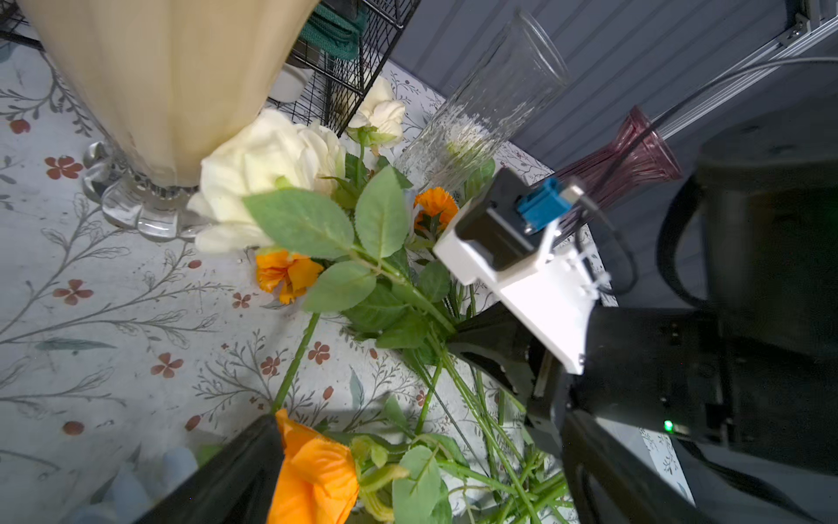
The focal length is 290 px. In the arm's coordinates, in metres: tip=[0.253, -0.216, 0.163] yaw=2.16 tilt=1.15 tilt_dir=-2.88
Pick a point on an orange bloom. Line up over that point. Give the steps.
Orange bloom: pixel (317, 476)
Going straight down, the gripper lands at: (322, 442)
Offset right in the picture: about -0.002 m
Offset up in the picture: about -0.013 m
Picture right, in the arm's axes = (cos(yaw), sin(yaw)) = (cos(2.16), sin(2.16)) = (-0.556, 0.831)
Picture up, in the arm's axes = (-sin(yaw), cos(yaw)) = (-0.831, -0.556)
Move = offset right * picture right + offset up * picture up = -0.002 * (-0.556, 0.831) + (-0.013) * (-0.831, -0.556) = (0.012, 0.006) m
Target = tip + move = (0.253, -0.216) + (0.012, 0.006) = (0.265, -0.210) m
Length of the move = sqrt(0.012^2 + 0.006^2) = 0.013 m
Lined up to begin with (within 0.02 m)? 0.013 < 0.02, so yes
